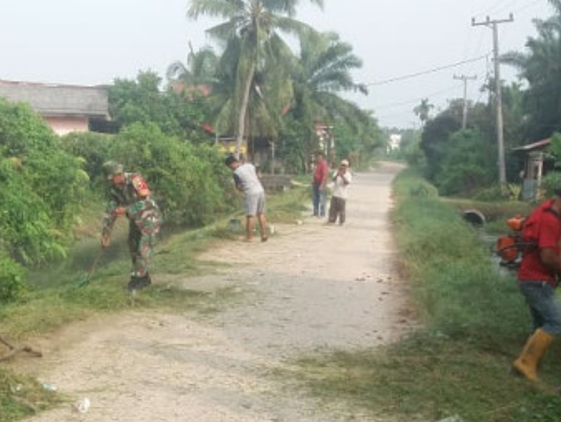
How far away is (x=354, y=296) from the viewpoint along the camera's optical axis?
10558 millimetres

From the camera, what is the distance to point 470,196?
41.3 meters

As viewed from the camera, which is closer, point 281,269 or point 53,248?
point 281,269

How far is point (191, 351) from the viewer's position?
23.8 feet

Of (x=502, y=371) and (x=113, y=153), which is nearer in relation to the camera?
(x=502, y=371)

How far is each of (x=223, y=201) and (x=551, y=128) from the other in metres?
19.0

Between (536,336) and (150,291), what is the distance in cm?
457

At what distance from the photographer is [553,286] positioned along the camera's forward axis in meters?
6.80

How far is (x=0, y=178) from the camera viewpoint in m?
16.3

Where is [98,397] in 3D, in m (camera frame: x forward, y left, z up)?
(5.76, 1.22, -1.26)

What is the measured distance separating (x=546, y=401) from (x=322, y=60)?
40.7 meters

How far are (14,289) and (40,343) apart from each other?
176 inches

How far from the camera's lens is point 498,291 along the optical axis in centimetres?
1050

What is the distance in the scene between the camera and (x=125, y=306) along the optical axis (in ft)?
28.9

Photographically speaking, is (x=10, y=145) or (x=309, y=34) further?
(x=309, y=34)

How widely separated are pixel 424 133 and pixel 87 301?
2084 inches

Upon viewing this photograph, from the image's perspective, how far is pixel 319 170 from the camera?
72.0ft

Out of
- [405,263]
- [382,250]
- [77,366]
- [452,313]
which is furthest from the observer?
[382,250]

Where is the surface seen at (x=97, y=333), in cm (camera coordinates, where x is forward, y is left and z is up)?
(762, 163, -108)

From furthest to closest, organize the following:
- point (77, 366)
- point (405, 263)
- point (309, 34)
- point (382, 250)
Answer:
point (309, 34)
point (382, 250)
point (405, 263)
point (77, 366)

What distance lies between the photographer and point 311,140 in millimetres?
44046

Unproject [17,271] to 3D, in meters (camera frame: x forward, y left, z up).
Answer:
(11.63, 3.56, -0.82)

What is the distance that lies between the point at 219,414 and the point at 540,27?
36194 millimetres
